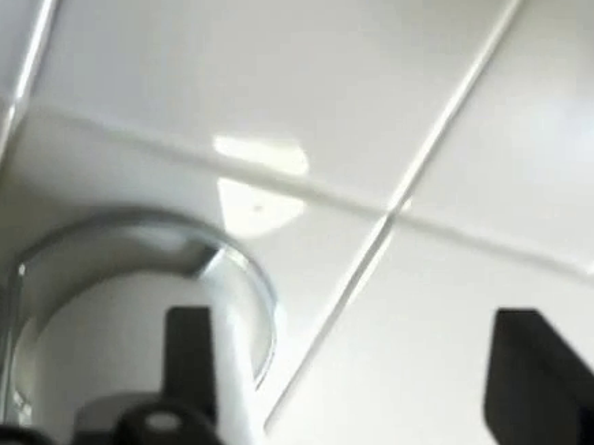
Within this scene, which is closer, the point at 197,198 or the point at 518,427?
the point at 518,427

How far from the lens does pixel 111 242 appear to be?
0.393 meters

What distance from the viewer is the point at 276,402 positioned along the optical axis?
46.1 cm

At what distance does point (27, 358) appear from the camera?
0.403 metres

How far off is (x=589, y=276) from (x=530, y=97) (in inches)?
3.79

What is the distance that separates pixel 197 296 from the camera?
0.407m

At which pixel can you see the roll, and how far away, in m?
[107, 343], 0.365 m

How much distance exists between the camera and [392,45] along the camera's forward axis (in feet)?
1.212

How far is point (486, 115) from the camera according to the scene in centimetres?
39.3

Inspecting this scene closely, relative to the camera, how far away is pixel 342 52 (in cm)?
36.7

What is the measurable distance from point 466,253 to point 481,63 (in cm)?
8.7

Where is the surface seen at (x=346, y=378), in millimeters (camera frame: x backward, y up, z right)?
(-460, -72, 21)

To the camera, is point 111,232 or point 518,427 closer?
point 518,427

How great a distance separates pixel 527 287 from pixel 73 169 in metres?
0.202

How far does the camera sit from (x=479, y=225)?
42.2cm

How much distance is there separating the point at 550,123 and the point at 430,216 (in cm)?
5.7

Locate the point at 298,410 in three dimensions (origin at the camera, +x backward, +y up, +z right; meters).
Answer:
(-0.467, -0.088, 0.000)

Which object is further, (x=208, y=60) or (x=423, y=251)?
(x=423, y=251)
